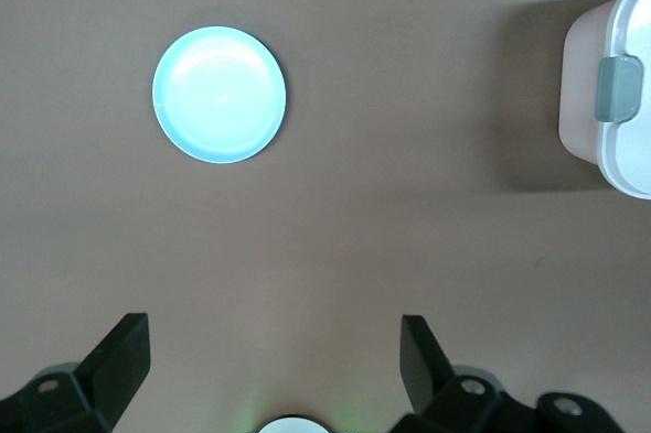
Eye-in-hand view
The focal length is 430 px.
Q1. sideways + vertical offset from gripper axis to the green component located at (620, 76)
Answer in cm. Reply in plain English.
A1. To center the green component located at (620, 76) on the tool axis, the gripper moves 32.6 cm right and 14.0 cm up.

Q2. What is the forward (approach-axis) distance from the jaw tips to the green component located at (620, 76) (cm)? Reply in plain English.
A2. The approach depth from the fingertips to the green component located at (620, 76) is about 26.9 cm.

